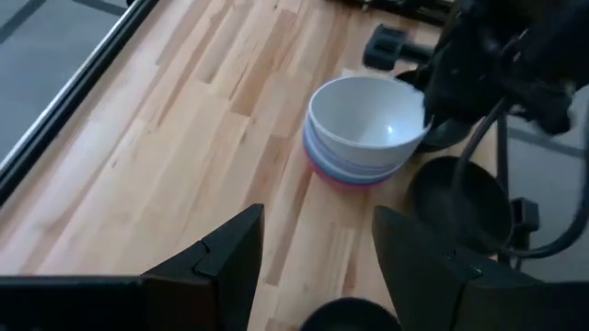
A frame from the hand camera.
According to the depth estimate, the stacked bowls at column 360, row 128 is 421 mm from the camera.
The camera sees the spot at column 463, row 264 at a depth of 64 mm.
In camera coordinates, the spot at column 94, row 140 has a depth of 474 mm.
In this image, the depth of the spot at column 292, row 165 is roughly 497 mm.
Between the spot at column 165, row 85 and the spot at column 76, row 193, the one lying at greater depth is the spot at column 165, row 85.
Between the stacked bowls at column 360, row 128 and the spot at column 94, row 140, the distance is 418 mm.
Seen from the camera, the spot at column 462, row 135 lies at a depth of 473 mm.
